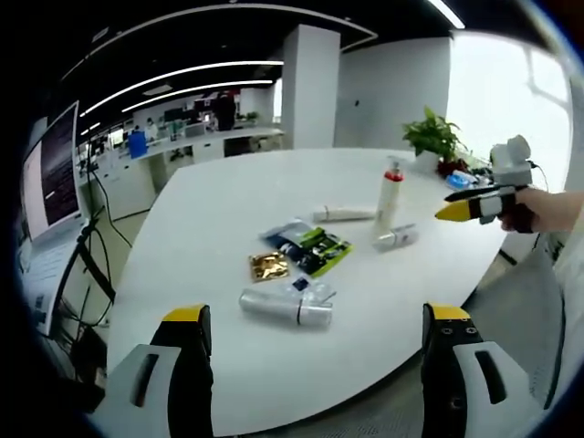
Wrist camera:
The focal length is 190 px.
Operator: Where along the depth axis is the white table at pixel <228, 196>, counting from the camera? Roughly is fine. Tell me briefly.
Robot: Estimated at 55 cm.
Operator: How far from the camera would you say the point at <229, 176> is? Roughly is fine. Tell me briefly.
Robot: Its depth is about 72 cm.
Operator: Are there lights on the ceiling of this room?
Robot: Yes, there are.
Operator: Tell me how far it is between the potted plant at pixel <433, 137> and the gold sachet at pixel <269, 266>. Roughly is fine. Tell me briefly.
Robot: Around 103 cm, point to point.
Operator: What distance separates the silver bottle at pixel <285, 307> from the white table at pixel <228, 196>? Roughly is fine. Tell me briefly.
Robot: About 44 cm apart.
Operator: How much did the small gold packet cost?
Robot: Can't tell from the photo.
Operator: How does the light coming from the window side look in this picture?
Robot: It is very bright and looks washed out.
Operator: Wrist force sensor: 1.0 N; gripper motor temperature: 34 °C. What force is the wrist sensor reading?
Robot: The wrist force sensor reads 1.0 N.
